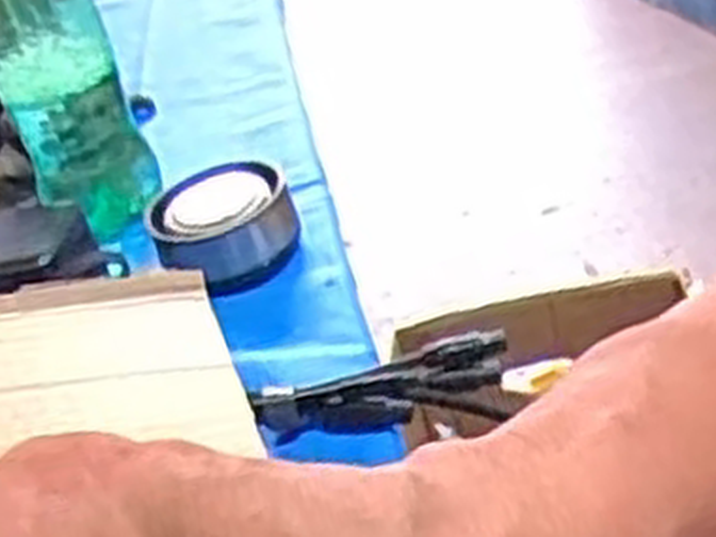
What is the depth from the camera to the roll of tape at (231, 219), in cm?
63.8
